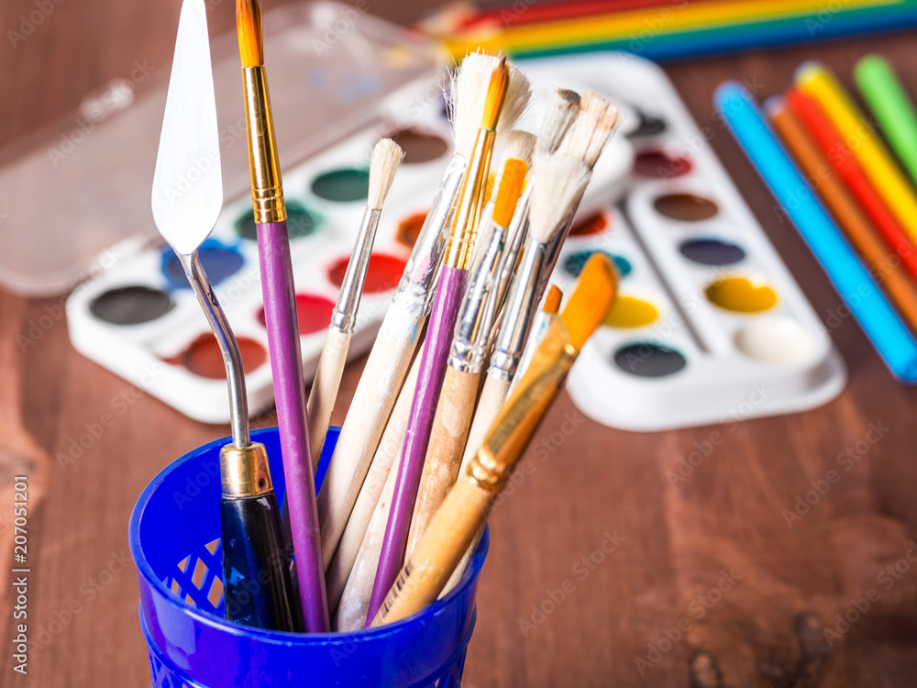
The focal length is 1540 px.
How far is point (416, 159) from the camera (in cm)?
59.2
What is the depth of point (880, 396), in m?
0.522
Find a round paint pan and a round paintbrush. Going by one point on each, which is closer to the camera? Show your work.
Round paint pan: pixel (777, 342), depth ~ 53.0 cm
Round paintbrush: pixel (406, 310), depth ~ 32.4 cm
Compare the depths: 32.4 < 53.0
Answer: round paintbrush
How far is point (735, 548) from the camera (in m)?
0.459
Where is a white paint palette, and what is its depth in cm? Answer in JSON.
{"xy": [319, 236], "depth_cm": 55.0}
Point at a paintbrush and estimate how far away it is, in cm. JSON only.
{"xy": [440, 338], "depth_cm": 31.6}
